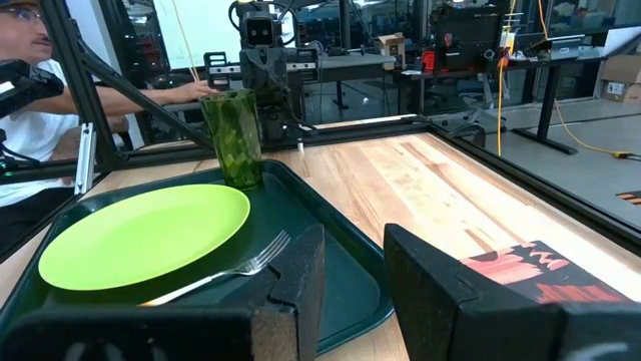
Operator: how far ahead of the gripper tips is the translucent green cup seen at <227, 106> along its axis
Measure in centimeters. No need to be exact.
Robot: 39
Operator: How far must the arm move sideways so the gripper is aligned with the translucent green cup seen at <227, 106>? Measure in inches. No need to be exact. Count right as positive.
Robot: -6
